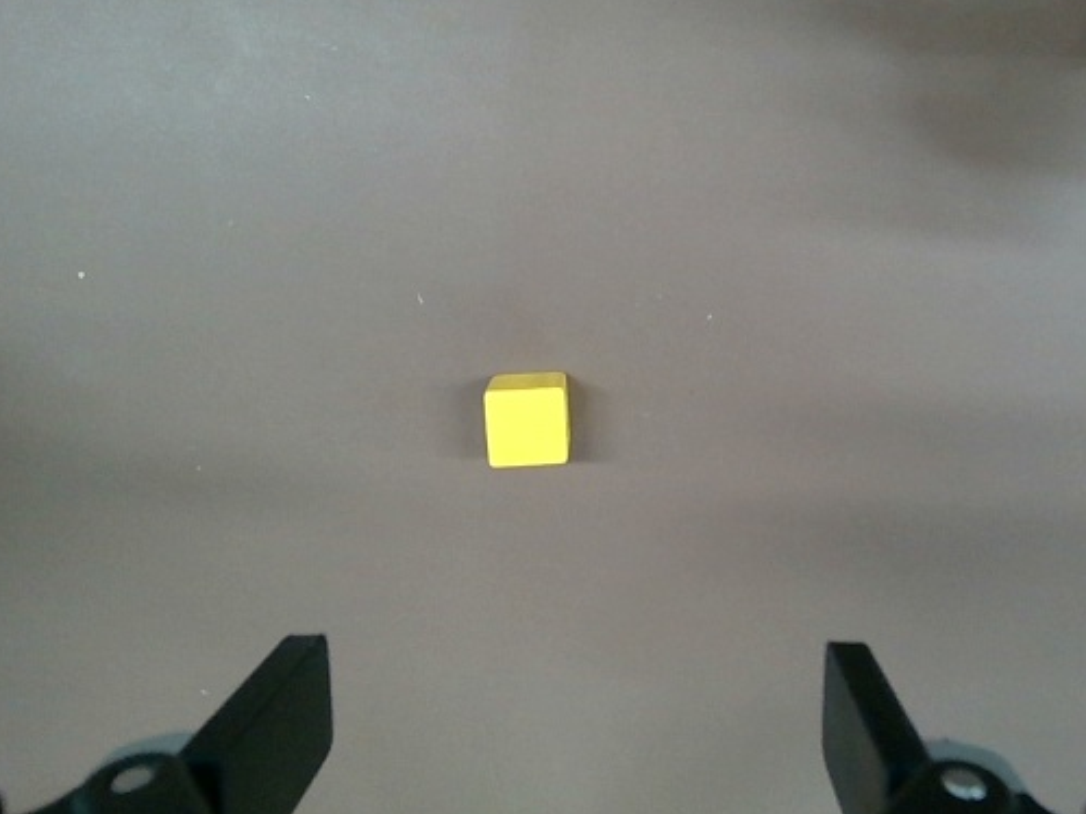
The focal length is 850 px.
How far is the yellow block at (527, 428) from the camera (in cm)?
53.5
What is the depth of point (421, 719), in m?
0.614
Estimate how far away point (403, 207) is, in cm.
54.4
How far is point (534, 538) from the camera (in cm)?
58.9
